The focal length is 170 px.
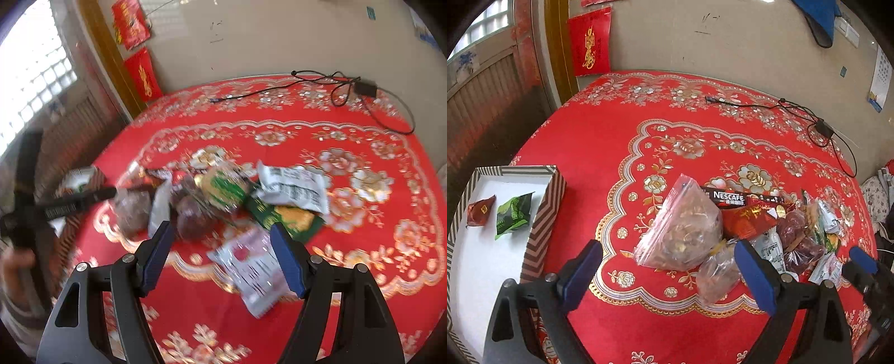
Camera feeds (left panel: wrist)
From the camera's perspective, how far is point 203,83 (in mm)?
593

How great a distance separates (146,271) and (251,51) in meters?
0.62

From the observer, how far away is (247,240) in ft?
0.48

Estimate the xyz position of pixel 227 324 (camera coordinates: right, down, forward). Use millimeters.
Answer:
(5, 129, 119)

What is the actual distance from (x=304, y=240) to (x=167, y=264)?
5.90 inches

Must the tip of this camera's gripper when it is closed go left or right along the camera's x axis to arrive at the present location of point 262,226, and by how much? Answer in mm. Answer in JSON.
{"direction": "right", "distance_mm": 42}

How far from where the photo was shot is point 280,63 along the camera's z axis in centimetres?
44.4

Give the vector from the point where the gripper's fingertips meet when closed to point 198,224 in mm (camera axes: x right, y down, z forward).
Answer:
(-24, 4, 36)

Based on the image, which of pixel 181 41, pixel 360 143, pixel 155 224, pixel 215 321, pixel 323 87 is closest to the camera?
pixel 215 321

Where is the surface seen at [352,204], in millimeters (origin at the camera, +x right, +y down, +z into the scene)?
(151, 24, 154)

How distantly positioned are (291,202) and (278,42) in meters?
0.53

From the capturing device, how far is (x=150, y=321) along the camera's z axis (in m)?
0.13

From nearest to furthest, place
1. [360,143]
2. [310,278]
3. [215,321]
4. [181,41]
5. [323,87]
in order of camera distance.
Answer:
1. [310,278]
2. [215,321]
3. [360,143]
4. [323,87]
5. [181,41]

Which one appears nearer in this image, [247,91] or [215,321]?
[215,321]

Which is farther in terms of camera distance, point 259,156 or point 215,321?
point 259,156

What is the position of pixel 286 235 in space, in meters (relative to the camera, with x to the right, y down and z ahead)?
(0.040, 0.031, 0.096)

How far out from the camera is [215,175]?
7.07 inches

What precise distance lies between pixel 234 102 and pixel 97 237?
417 mm

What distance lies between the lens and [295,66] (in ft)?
1.40

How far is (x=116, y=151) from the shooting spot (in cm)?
41.8

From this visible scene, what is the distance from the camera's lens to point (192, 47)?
1.578 feet

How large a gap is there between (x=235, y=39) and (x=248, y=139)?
431mm

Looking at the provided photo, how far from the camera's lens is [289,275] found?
0.07 meters

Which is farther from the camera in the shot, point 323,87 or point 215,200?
point 323,87

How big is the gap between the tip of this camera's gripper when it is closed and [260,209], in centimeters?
6.4

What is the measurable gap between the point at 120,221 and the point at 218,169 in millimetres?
156

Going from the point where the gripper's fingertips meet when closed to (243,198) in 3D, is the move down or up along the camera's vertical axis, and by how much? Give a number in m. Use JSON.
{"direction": "up", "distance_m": 0.021}
